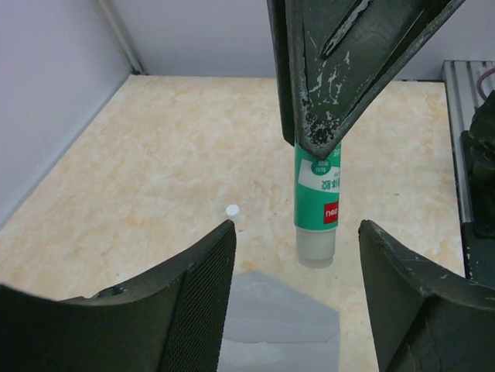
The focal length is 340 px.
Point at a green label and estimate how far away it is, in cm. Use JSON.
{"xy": [315, 172], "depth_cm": 13.0}
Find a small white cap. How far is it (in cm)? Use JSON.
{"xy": [231, 209], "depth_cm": 49.6}
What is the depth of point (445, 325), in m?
0.061
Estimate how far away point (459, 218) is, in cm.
46.4
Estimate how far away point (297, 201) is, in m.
0.138
